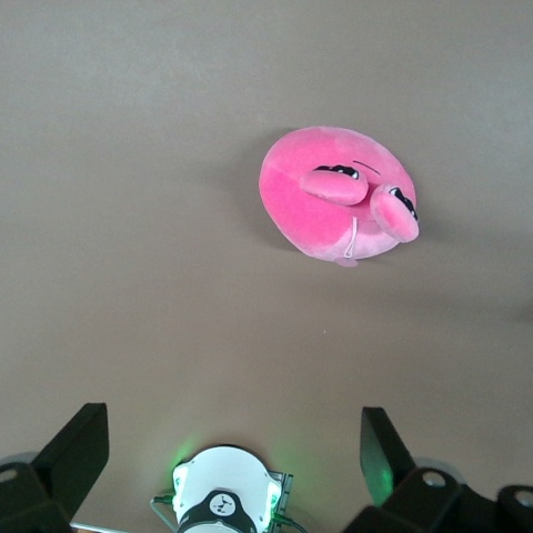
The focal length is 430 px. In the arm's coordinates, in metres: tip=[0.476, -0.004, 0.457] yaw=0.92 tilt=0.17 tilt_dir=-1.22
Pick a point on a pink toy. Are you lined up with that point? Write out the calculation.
Pink toy: at (339, 194)
Going straight down, the gripper lands at: (284, 241)
Error right in the image ≈ 0.058 m
Error up in the image ≈ 0.073 m
Image right, in the arm's axes = (cos(yaw), sin(yaw)) = (cos(0.92), sin(0.92)) = (0.606, 0.796)
Image up, in the arm's axes = (-sin(yaw), cos(yaw)) = (-0.796, 0.606)
Move = error right × image right + error up × image up = 0.058 × (0.606, 0.796) + 0.073 × (-0.796, 0.606) = (-0.023, 0.090) m
Goal = tip + move = (0.476, -0.004) + (-0.023, 0.090) = (0.453, 0.086) m
Distance to move = √((-0.023)² + 0.090²) = 0.093 m
Lined up (within 0.02 m)? 0.093 ≥ 0.02, so no
